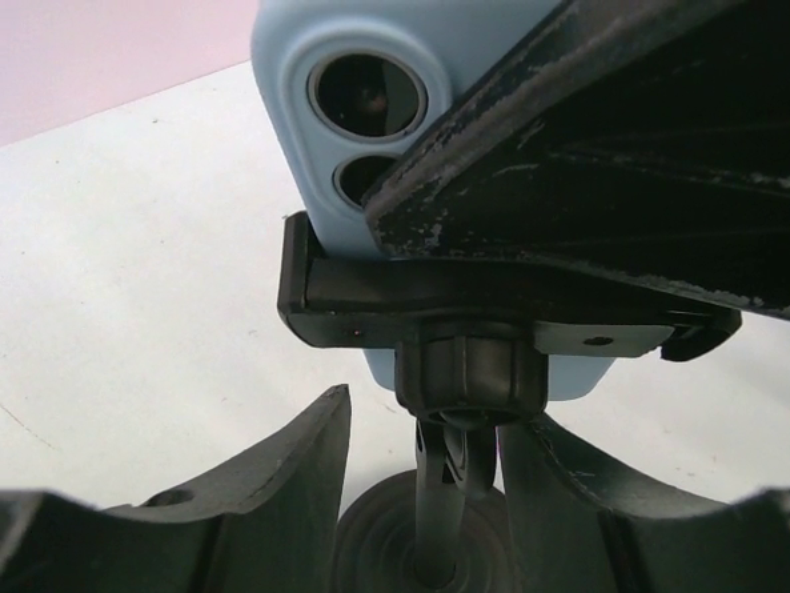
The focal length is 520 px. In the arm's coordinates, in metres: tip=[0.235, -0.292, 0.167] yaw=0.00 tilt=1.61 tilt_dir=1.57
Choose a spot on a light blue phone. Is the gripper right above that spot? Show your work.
Light blue phone: at (335, 160)
Spot straight below the gripper: (416, 565)
Offset right in the image ≈ -0.016 m
Offset up in the image ≈ -0.010 m (measured in the arm's xy plane; from this camera angle, the point appears above the landing spot)
Image right, in the arm's axes = (cos(yaw), sin(yaw)) = (cos(0.00), sin(0.00)) = (1.000, 0.000)
Image up, in the arm's axes = (-sin(yaw), cos(yaw)) = (0.000, 1.000)
Move = offset right · image right + offset up · image up = -0.016 · (1.000, 0.000) + (-0.010) · (0.000, 1.000) = (-0.016, -0.010) m
New position = tip + move = (0.235, -0.292) + (-0.016, -0.010) = (0.219, -0.302) m
Distance to move = √((-0.016)² + (-0.010)²) = 0.019 m
Lined up (within 0.02 m)? 0.019 < 0.02, so yes
